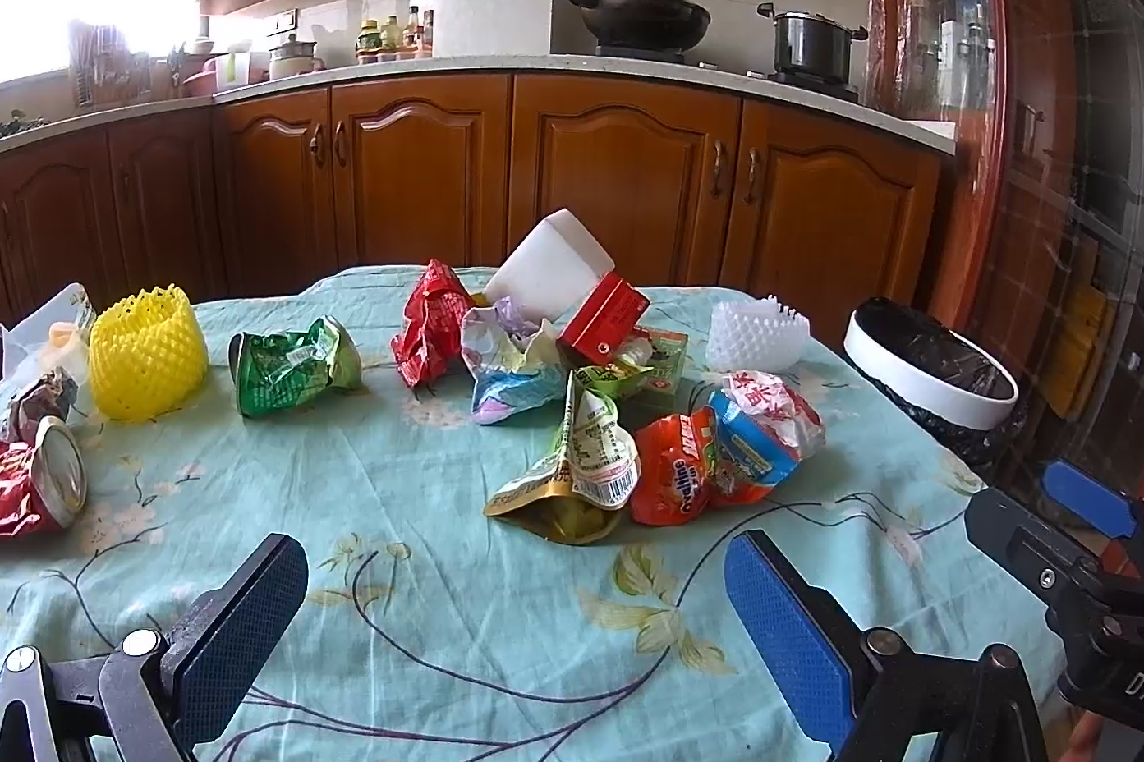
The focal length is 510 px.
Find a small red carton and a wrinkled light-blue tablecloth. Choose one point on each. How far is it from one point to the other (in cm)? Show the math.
Small red carton: pixel (604, 323), depth ≈ 27.9 cm
Wrinkled light-blue tablecloth: pixel (406, 672), depth ≈ 15.5 cm
Gap in the image plane ≈ 16.1 cm
Depth gap = 27.9 - 15.5 = 12.4 cm
Total distance = √(gap in the image plane² + depth gap²) = √(16.1² + 12.4²) = 20.3 cm
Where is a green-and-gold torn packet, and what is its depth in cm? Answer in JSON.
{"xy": [579, 475], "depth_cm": 20.6}
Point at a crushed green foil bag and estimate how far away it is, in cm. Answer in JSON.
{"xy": [291, 373], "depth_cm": 28.2}
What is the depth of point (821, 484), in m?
0.245
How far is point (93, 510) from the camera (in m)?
0.203
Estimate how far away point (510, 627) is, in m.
0.177
